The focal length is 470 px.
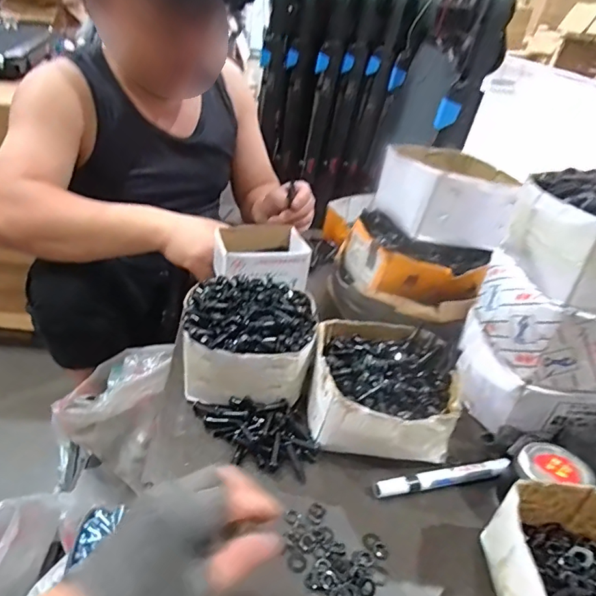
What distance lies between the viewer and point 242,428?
466mm

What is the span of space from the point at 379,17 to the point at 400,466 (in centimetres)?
158.9

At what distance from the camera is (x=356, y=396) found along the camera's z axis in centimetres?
46.0

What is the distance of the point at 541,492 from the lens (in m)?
0.38

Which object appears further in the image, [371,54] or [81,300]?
[371,54]

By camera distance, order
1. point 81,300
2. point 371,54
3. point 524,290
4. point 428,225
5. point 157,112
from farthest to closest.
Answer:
1. point 371,54
2. point 157,112
3. point 81,300
4. point 428,225
5. point 524,290

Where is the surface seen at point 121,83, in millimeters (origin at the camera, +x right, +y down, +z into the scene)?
(-308, -366, 821)

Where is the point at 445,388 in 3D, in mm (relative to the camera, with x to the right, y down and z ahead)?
(149, 95, 496)

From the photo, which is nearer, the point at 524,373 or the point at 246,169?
the point at 524,373

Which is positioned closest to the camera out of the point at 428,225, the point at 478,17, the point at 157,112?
the point at 428,225

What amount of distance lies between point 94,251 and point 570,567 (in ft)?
2.22

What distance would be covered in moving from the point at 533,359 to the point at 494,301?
0.247 ft

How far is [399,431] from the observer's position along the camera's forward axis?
434mm

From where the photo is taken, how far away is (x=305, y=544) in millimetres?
379

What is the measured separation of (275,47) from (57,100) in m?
1.06

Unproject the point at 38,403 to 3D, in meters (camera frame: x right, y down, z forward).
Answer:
(-0.767, 0.311, 1.282)

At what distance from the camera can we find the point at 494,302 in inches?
20.26

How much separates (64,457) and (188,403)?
81.5 centimetres

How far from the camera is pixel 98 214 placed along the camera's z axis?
0.67 meters

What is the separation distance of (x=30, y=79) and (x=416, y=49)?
0.99m

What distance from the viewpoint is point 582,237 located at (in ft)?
1.37

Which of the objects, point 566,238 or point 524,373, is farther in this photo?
point 524,373

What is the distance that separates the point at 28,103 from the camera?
0.75 meters
